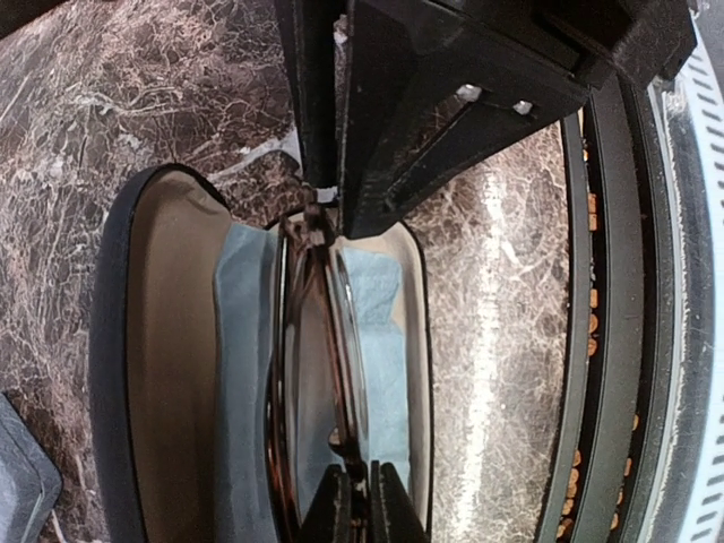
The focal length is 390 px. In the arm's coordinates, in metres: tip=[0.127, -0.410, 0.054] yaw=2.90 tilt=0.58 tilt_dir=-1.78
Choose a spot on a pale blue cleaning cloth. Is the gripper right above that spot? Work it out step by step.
Pale blue cleaning cloth: at (244, 270)
Where the gripper would land: (361, 478)
Offset right in the picture ~ -0.040 m
Offset up in the picture ~ 0.060 m
Picture right, in the arm's axes = (cos(yaw), sin(yaw)) = (cos(2.90), sin(2.90)) = (-0.971, 0.239)
Picture up, in the arm's axes = (-sin(yaw), cos(yaw)) = (-0.239, -0.971)
Move = offset right * picture right + offset up * picture up = -0.040 * (-0.971, 0.239) + 0.060 * (-0.239, -0.971) = (0.025, -0.068) m
Goal = tip + move = (0.127, -0.410) + (0.025, -0.068) = (0.152, -0.478) m
Length of the move = sqrt(0.025**2 + (-0.068)**2) = 0.072 m
Lined up (within 0.02 m)? 0.072 >= 0.02, so no
